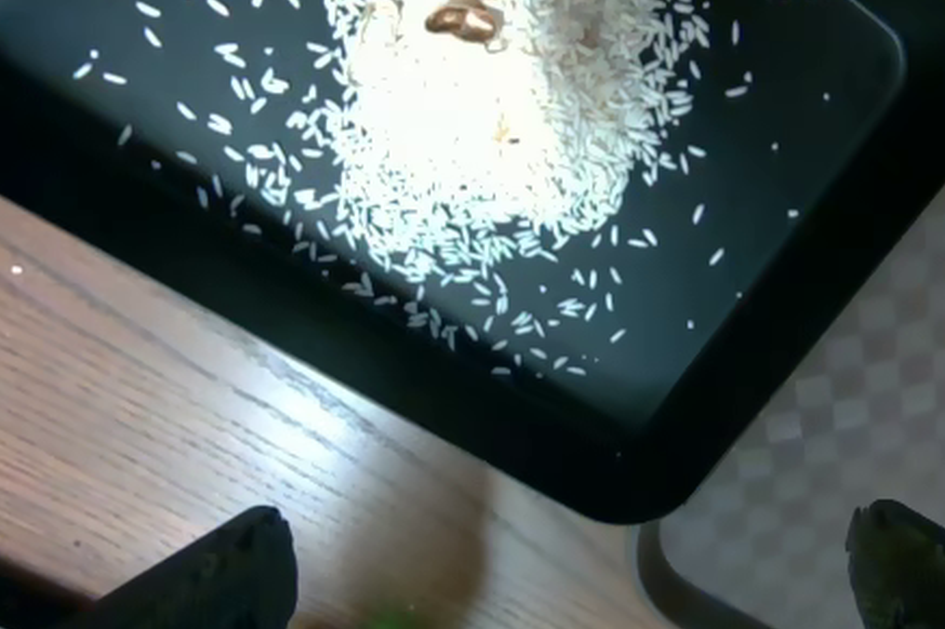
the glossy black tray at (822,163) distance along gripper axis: 153 mm
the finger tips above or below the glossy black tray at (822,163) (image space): below
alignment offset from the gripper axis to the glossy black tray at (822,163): 83 mm to the right, 10 mm up
